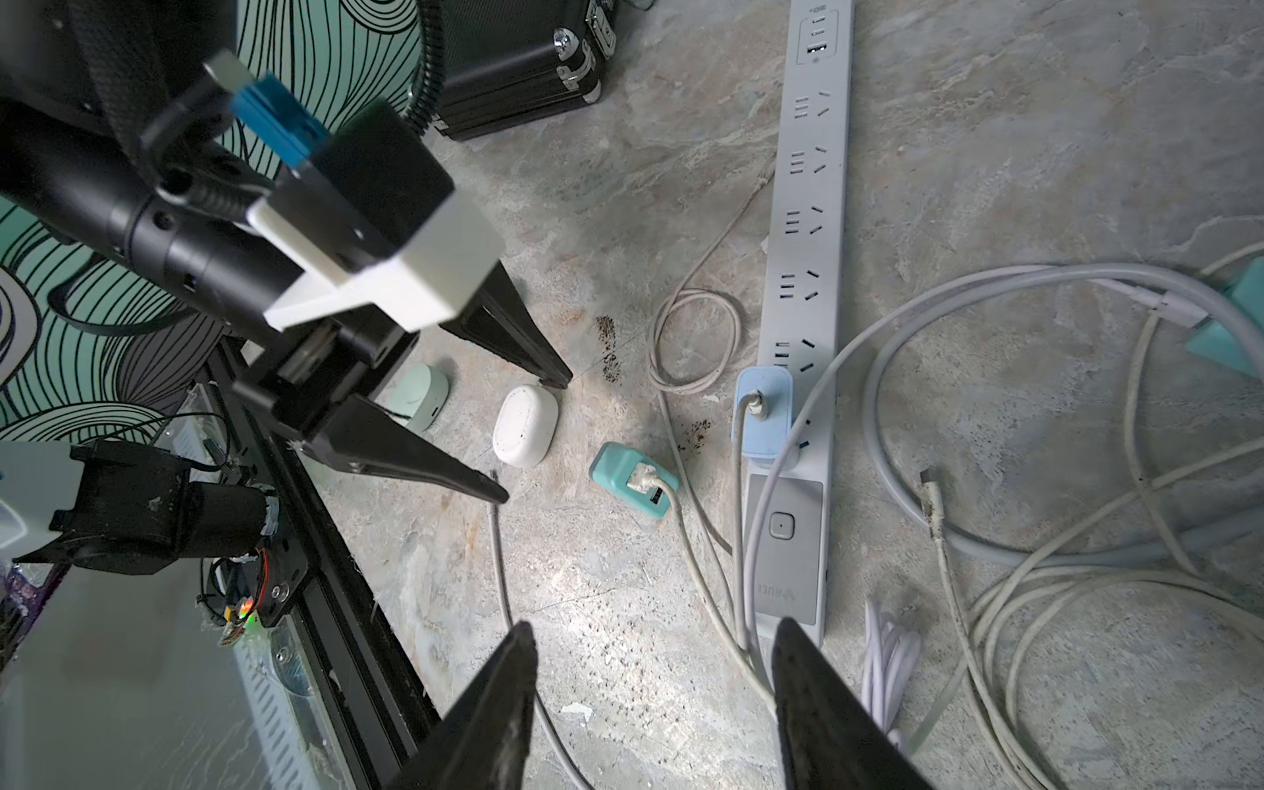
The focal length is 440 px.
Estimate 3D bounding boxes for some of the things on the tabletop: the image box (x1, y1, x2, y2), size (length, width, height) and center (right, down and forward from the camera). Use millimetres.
1. teal charger: [589, 442, 679, 519]; [49, 29, 32]; [3, 51, 291] mm

